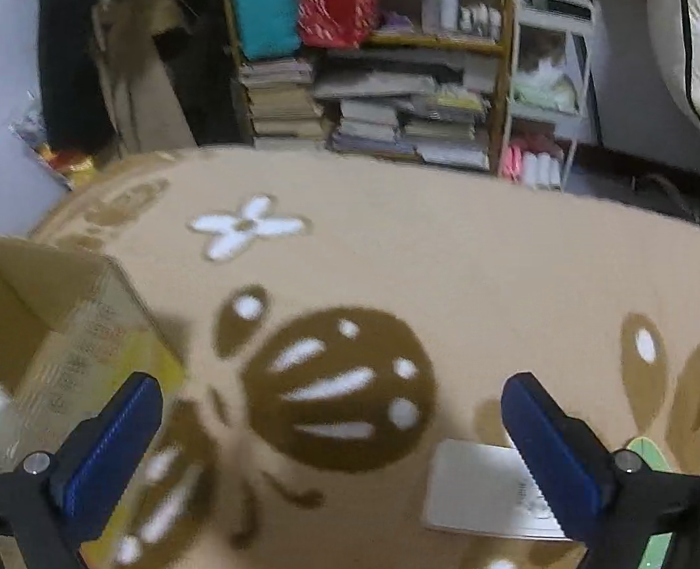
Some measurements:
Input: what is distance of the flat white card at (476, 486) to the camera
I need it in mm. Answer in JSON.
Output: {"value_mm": 184}
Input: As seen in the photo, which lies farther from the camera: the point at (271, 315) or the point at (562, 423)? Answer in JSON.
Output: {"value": "point at (271, 315)"}
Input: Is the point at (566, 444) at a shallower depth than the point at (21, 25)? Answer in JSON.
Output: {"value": true}
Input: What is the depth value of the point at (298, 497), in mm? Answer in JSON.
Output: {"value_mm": 199}
